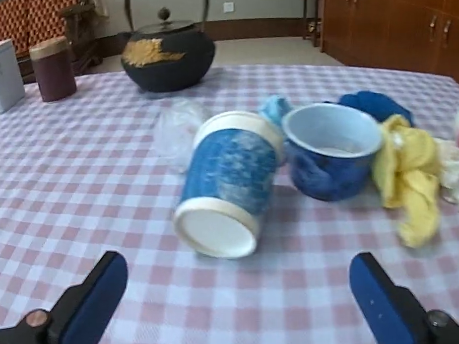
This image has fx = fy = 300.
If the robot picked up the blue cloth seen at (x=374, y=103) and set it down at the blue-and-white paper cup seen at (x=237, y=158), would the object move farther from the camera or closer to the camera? Closer.
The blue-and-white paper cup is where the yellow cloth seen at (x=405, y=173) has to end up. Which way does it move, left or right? Left.
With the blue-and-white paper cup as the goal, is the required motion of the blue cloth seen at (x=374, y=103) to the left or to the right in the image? Left.
